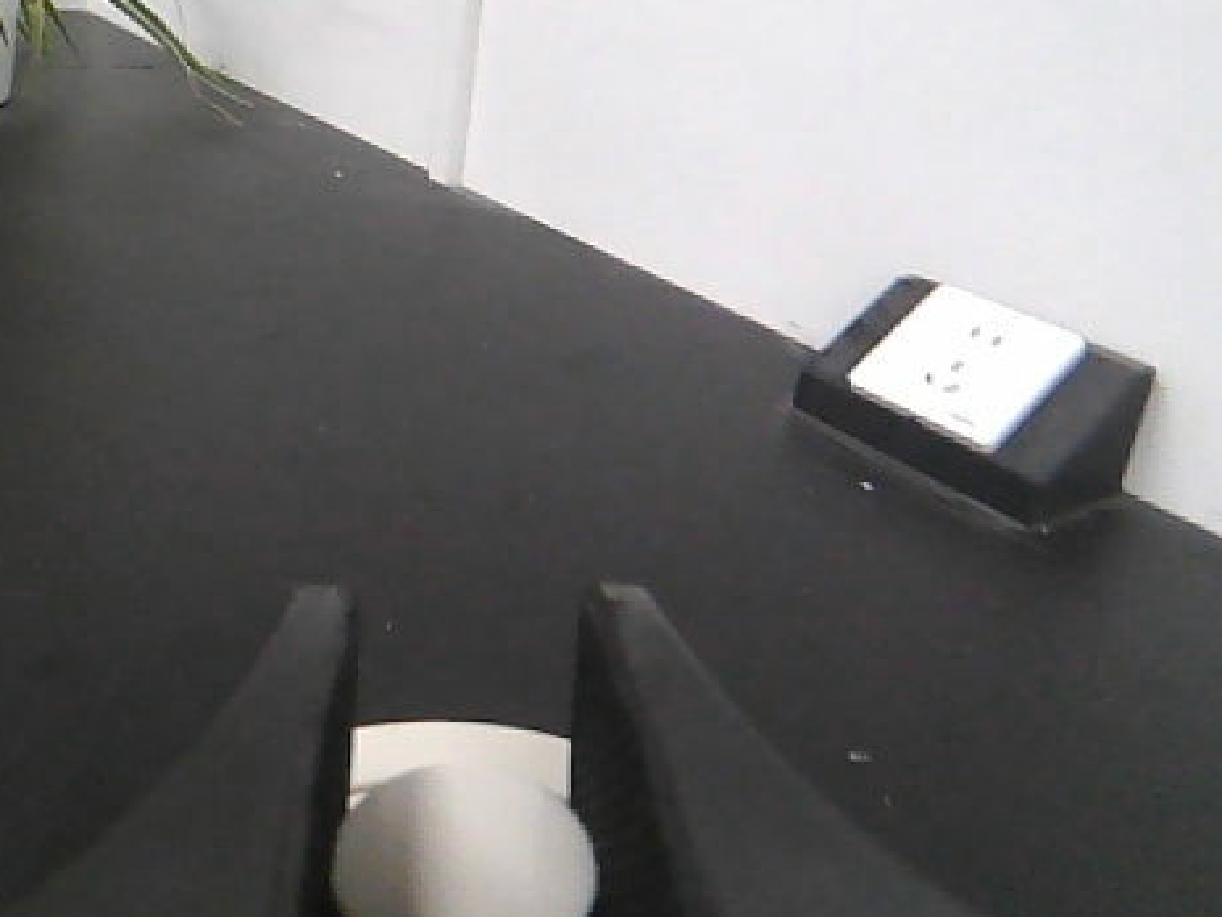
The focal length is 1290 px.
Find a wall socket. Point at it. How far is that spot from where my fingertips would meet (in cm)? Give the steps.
Where the fingertips would meet: at (461, 685), depth ≈ 12.0 cm
Wall socket: at (967, 364), depth ≈ 66.6 cm
Ahead = object depth − fingertip depth = 66.6 − 12.0 = 54.6 cm
Right of the fingertips ≈ 26.0 cm
Down from the fingertips ≈ -2.8 cm
Distance = √(ahead² + right² + down²) = √(54.6² + 26.0² + (-2.8)²) = 60.5 cm
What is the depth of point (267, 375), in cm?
68.0
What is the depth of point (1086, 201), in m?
0.66
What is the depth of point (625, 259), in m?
0.93
